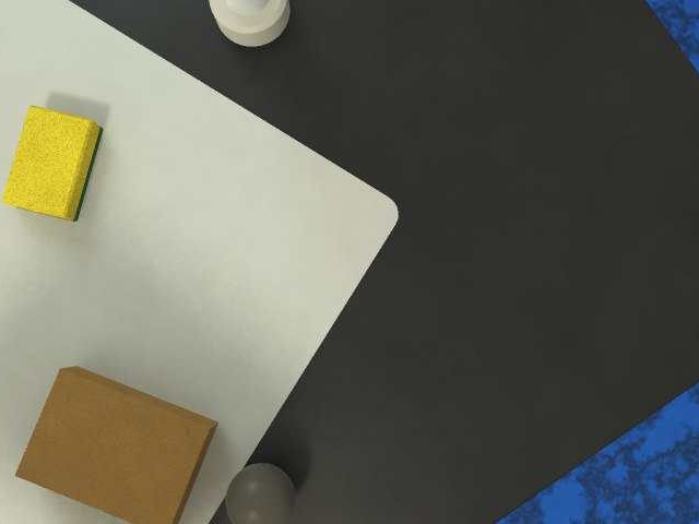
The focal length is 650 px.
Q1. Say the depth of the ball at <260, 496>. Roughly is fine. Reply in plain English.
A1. Roughly 50 centimetres from the viewpoint.

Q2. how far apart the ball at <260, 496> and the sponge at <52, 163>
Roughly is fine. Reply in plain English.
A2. 33 centimetres

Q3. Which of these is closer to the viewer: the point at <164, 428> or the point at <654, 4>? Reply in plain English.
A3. The point at <164, 428> is closer to the camera.

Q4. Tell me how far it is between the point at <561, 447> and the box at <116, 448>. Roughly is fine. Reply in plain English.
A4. About 38 centimetres apart.

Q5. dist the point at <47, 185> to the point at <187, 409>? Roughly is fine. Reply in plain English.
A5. Best guess: 23 centimetres.

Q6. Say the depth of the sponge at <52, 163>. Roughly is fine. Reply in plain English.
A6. The sponge at <52, 163> sits about 56 centimetres away.

